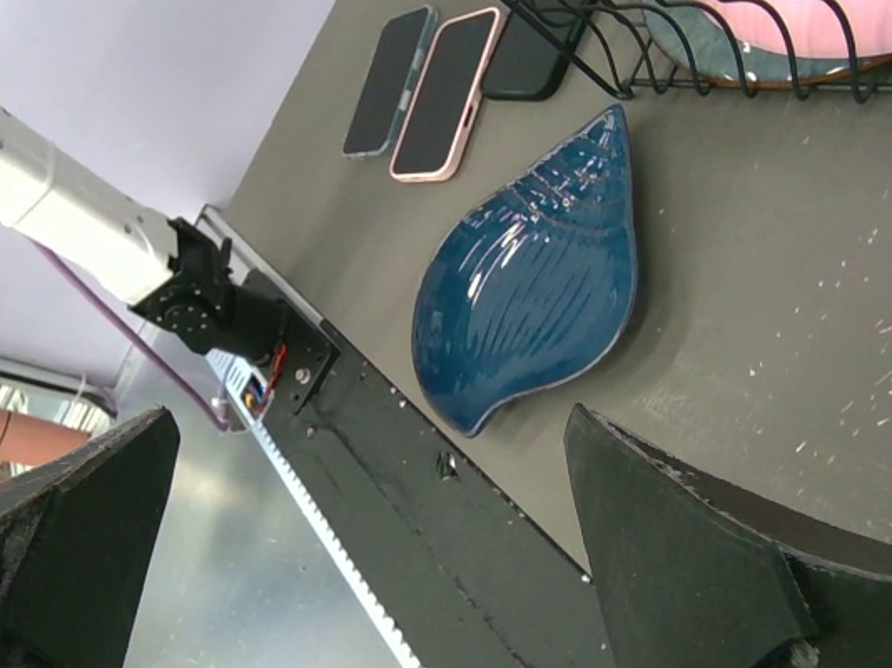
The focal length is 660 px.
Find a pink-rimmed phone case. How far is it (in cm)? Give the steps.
Position in the image: (446, 91)
Opposite edges: (418, 182), (478, 9)
Size in pixels = √((478 - 418)² + (182 - 9)²) = 183 px
Real size ≈ 15.9 cm
Depth = focal length × real size / size in pixels = 660 × 15.9 / 183 = 57.3 cm
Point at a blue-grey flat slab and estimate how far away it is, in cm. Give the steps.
Position in the image: (391, 80)
Opposite edges: (366, 155), (415, 10)
Size in pixels = √((415 - 366)² + (155 - 10)²) = 153 px
Real size ≈ 15.1 cm
Depth = focal length × real size / size in pixels = 660 × 15.1 / 153 = 65.1 cm
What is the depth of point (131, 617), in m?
0.12
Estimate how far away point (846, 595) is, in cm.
6.1
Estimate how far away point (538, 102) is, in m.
0.48
